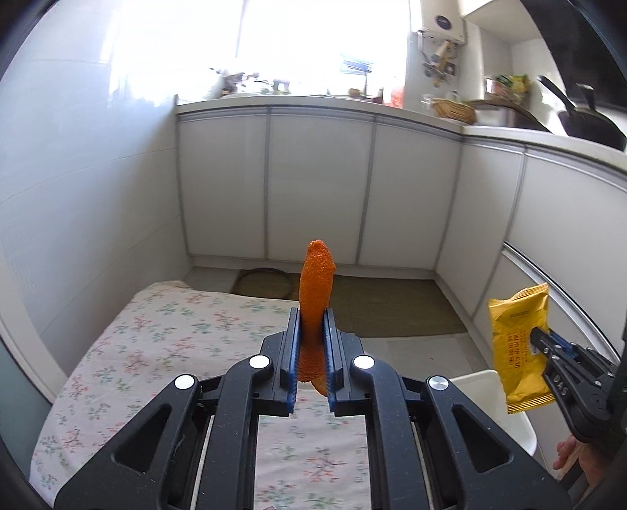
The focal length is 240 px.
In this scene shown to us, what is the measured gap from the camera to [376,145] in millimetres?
828

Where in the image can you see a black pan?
[588, 121]

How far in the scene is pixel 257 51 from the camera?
3.610 feet

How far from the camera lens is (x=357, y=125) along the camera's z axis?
795mm

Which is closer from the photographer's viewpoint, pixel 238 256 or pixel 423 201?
pixel 423 201

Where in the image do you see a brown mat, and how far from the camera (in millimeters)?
(384, 301), 969 millimeters

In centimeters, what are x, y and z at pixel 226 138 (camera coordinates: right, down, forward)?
(-33.7, -45.4, 81.3)

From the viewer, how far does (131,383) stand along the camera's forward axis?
0.278 meters

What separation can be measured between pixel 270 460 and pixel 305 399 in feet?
0.373

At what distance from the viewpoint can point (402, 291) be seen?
3.402ft

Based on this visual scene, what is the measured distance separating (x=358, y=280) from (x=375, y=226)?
269 millimetres

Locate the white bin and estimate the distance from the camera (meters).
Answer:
(490, 392), 0.336 meters

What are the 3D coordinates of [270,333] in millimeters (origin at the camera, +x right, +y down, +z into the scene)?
(-82, 144, 436)

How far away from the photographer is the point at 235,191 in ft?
2.999

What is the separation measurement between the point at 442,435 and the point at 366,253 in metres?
1.022

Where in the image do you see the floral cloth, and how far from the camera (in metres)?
(156,345), 0.358 metres

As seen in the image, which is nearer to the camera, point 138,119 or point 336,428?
point 336,428

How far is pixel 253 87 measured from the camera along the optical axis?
1.037 meters

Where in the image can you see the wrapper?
(517, 345)

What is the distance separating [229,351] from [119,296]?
496 millimetres

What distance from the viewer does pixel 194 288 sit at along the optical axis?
0.964 meters

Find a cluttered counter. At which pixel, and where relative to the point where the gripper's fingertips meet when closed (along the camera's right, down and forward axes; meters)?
(313, 100), offset (0.001, -0.595, 0.612)

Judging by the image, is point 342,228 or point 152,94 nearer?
point 152,94
